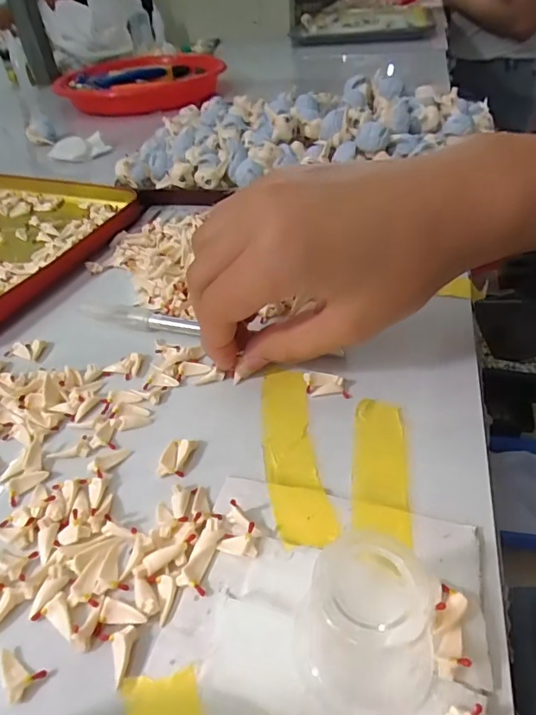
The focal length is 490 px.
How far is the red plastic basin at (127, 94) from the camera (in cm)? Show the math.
Edges: (52, 84), (222, 73)
Real span ≈ 22.9 cm
Apparent span = √((222 - 52)² + (84 - 73)²) = 170 px
Depth = focal length · real span / apparent span = 490 · 22.9 / 170 = 66.0 cm
